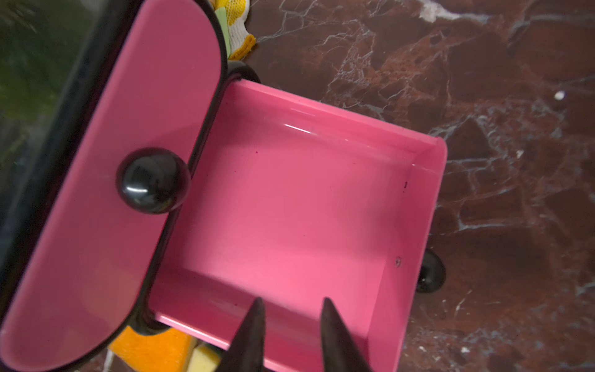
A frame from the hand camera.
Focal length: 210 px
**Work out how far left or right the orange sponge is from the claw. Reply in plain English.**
Roughly 147 mm to the left for the orange sponge.

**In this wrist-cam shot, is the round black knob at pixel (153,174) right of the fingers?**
No

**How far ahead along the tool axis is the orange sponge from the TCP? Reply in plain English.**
Roughly 68 mm.

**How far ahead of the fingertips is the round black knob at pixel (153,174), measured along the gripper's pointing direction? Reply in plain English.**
20 mm along the approach axis.

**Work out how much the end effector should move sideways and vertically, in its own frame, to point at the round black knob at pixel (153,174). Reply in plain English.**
Aligning the claw with the round black knob at pixel (153,174) in the tool frame takes 60 mm to the left and 52 mm up.

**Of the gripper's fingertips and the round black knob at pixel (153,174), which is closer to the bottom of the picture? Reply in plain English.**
The gripper's fingertips are closer to the bottom edge than the round black knob at pixel (153,174).

